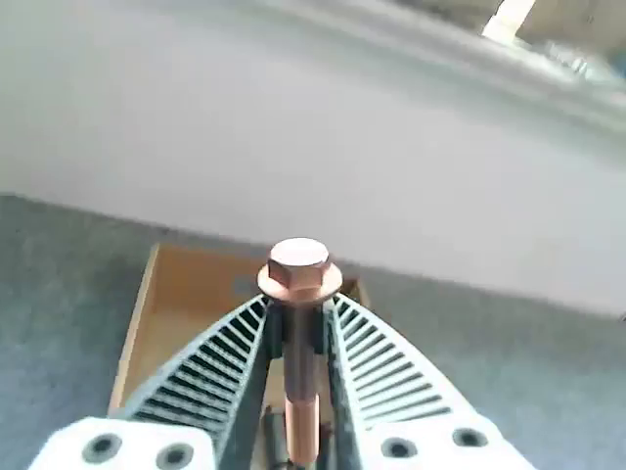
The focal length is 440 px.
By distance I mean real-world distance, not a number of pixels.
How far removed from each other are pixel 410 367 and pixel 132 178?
1.367 feet

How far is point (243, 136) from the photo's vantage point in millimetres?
426

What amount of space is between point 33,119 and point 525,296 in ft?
1.939

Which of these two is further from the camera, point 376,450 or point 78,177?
point 78,177

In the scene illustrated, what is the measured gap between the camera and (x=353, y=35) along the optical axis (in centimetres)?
37.1

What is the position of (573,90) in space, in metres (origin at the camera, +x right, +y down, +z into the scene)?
(0.247, -0.136, 0.418)

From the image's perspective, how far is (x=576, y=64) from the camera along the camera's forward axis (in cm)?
37.7

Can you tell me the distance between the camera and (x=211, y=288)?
402 mm

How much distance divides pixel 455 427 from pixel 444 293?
475 millimetres

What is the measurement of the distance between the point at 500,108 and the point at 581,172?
136 mm

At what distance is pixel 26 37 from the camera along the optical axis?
1.160ft

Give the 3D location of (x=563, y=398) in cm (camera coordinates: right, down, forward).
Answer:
(25.7, 16.7, 45.1)

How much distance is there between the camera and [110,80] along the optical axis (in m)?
0.382

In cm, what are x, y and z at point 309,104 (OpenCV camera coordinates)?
(-0.3, -12.1, 41.0)

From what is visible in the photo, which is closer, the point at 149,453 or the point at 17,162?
the point at 149,453

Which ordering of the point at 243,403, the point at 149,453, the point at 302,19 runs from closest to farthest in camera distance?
the point at 149,453 < the point at 243,403 < the point at 302,19

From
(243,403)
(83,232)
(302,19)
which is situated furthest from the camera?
(83,232)

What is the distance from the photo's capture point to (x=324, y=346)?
0.371 ft

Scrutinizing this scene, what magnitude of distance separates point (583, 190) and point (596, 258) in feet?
0.396

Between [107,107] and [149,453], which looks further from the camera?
[107,107]

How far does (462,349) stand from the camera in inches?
18.26

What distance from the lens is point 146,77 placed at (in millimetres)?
383

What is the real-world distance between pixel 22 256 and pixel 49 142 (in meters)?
0.108
